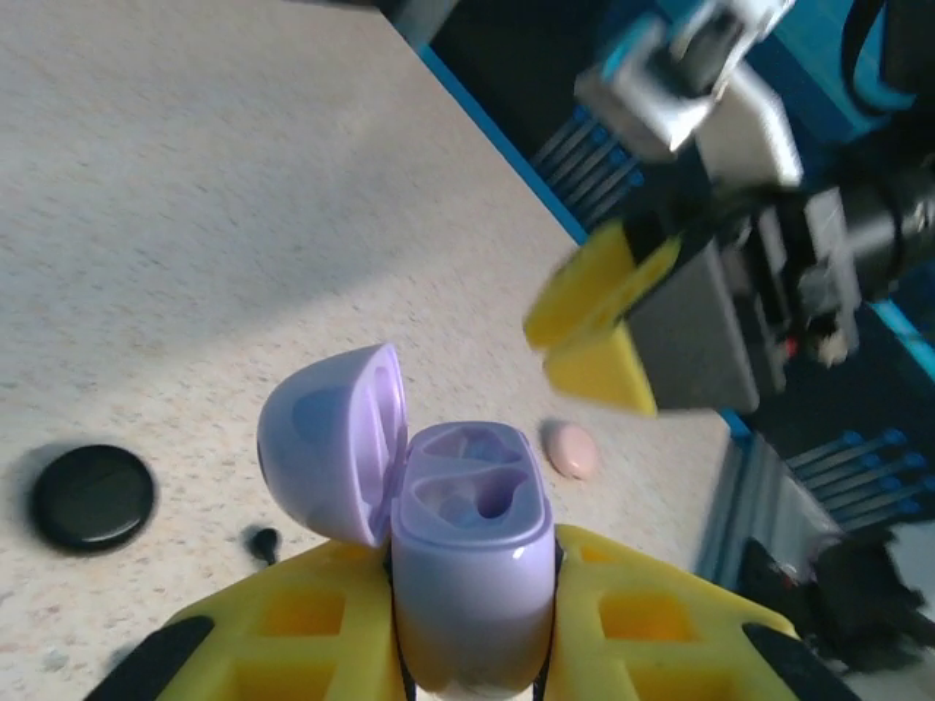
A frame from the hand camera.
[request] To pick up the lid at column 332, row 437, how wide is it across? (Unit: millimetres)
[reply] Around 22 mm.
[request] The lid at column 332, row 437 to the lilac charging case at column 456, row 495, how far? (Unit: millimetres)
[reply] Around 19 mm.
